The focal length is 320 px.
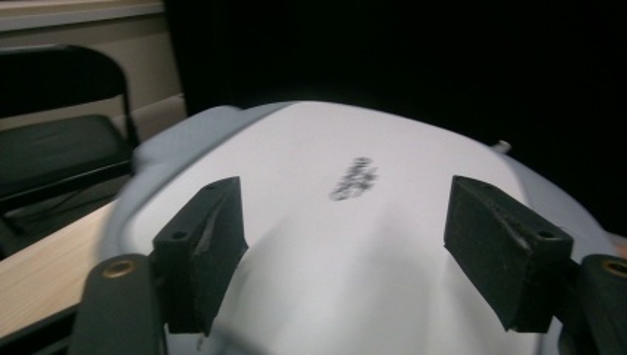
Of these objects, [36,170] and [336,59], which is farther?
[336,59]

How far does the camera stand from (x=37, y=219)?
1.309 meters

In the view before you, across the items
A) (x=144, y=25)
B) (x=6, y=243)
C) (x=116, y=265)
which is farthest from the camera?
(x=144, y=25)

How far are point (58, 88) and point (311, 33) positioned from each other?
2.495 feet

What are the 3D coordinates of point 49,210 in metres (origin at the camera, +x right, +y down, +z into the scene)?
(-1.114, 0.139, 1.341)

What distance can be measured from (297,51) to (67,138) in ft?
2.727

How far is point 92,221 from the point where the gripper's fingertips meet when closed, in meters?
0.479

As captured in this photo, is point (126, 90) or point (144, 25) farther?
point (144, 25)

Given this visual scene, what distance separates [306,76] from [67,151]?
0.828m

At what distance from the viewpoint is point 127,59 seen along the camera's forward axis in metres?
1.410

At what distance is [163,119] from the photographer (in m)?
1.941

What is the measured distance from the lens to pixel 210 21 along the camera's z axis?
124.8cm

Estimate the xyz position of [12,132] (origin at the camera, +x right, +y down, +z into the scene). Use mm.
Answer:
(-977, -147, 1034)

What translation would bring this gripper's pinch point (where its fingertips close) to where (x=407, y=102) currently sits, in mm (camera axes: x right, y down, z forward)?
(299, -254, 942)

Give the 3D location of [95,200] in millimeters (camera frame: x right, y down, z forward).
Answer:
(-980, 101, 1429)

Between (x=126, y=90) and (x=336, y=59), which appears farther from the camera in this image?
(x=336, y=59)

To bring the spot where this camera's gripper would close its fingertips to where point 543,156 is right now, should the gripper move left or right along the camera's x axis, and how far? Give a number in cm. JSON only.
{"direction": "right", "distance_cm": 65.1}

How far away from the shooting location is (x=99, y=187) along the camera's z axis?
1502 mm

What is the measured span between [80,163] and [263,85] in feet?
2.378

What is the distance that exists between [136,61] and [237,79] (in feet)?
1.538

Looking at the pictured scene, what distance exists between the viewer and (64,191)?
912mm

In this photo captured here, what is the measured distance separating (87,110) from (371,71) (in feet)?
3.801

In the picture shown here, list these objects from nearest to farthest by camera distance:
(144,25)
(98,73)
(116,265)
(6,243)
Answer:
1. (116,265)
2. (98,73)
3. (6,243)
4. (144,25)

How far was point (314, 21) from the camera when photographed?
1.086 m

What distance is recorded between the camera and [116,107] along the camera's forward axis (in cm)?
141.1

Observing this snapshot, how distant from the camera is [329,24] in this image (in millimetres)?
1064

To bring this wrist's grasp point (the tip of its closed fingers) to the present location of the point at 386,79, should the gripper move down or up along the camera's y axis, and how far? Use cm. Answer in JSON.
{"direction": "up", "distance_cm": 33.2}
